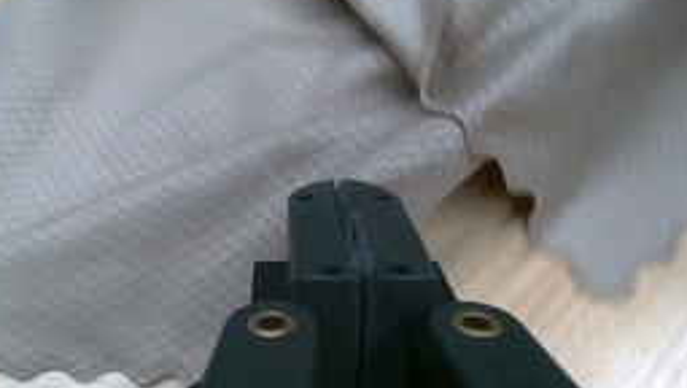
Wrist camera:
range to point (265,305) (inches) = 3
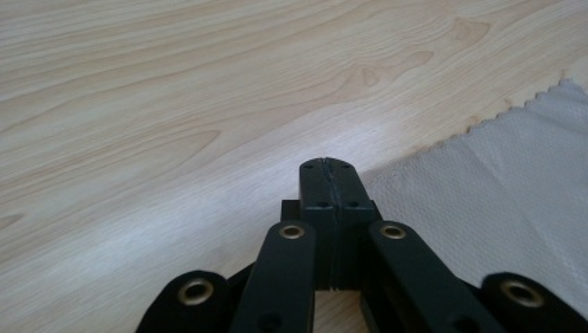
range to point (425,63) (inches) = 8
